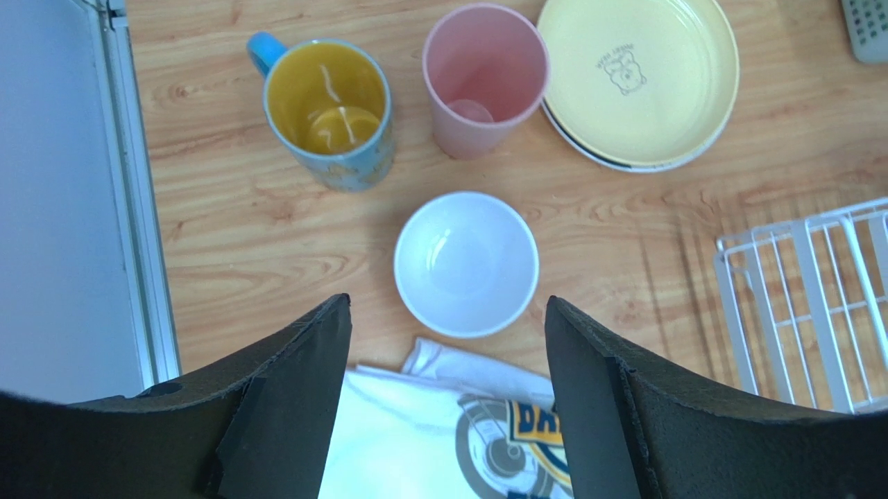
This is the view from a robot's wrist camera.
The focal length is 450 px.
If the robot picked up the light-blue mug at column 327, row 109, it would carry it to the pink cup at column 482, row 78 by moving it to the right in the frame.
The side of the image the white bowl at column 467, row 262 must move toward to reach the light-blue mug at column 327, row 109 is the left.
Toward the printed white T-shirt at column 438, row 438, the white bowl at column 467, row 262 must move in the image in this vertical direction: down.
Vertical direction of the white bowl at column 467, row 262 from the light-blue mug at column 327, row 109 in the frame: down
Considering only the image's vertical axis, the way the printed white T-shirt at column 438, row 438 lies from the pink cup at column 482, row 78 is down.
